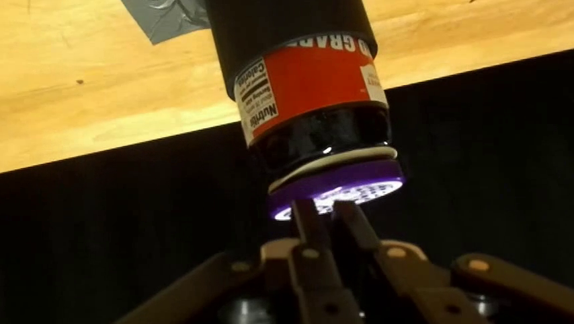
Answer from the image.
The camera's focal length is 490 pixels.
which one is more distant the point at <91, 281> or the point at <102, 29>
Tell me briefly. -> The point at <91, 281>, by depth.
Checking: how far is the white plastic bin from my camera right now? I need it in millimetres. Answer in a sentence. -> I can't tell, because I don't see any white plastic bin.
How far are the point at <490, 270> and the point at <86, 300> from each other? I need it in millimetres. Tell me briefly. -> 720 millimeters or so.
Pick the farther one: the black holder or the point at <307, 273>. Answer in a sentence. -> The black holder sits farther back.
Identify the one closer to the camera: the point at <501, 271> or the purple-lidded jar. Tell me briefly. -> Looks like the point at <501, 271>.
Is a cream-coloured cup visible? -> No.
